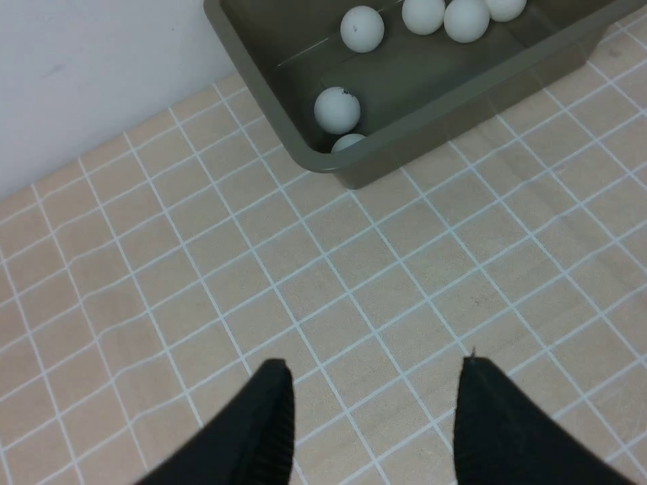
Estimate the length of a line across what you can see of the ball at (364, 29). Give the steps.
True span ~ 3.9 cm
Opposite edges: (340, 29), (383, 29)
Apparent span = 383 - 340 = 43 px
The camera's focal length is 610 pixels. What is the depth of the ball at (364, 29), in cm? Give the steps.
Distance from the camera = focal length * true span / apparent span = 610 * 3.9 / 43 = 55.3 cm
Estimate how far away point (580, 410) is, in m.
0.415
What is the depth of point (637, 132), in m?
0.502
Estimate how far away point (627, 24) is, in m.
0.551
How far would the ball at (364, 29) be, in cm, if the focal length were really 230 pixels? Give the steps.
Distance from the camera = focal length * true span / apparent span = 230 * 3.9 / 43 = 20.9 cm
